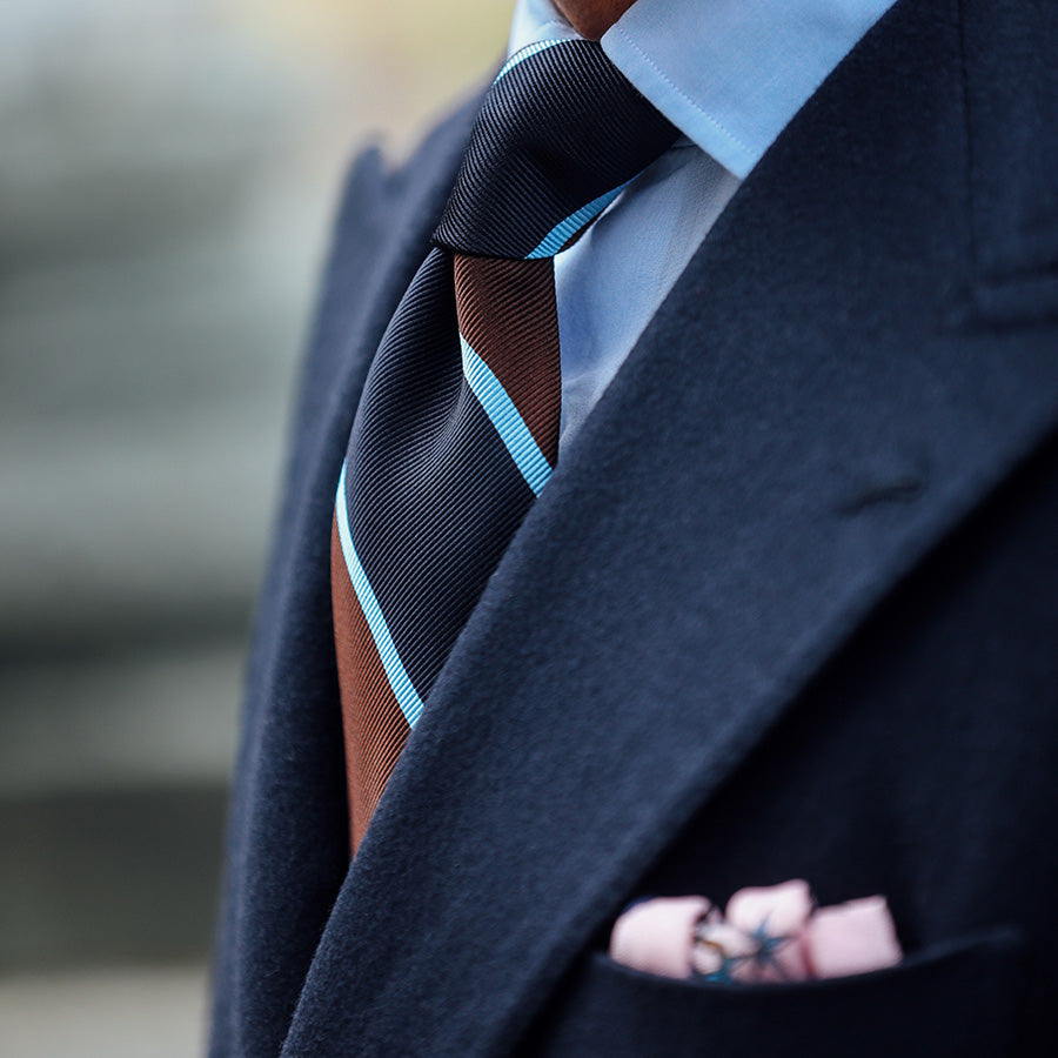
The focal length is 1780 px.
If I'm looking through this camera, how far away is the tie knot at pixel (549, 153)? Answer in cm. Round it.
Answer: 37
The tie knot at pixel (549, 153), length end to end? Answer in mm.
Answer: 50
